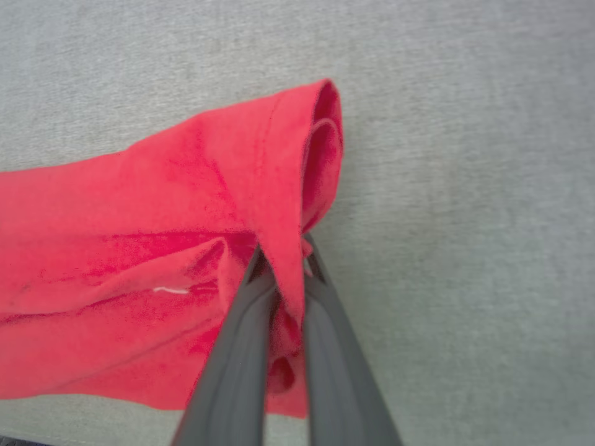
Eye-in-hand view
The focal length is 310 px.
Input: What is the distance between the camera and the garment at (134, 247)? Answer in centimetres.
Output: around 14.4 centimetres
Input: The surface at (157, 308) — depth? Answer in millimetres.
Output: around 140 millimetres
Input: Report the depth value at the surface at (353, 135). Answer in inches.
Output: around 5.5 inches
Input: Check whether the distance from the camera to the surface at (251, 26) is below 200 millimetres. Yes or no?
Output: yes
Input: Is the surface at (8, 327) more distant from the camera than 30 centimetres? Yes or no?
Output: no
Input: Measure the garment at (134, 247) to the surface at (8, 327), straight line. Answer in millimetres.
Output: around 92 millimetres
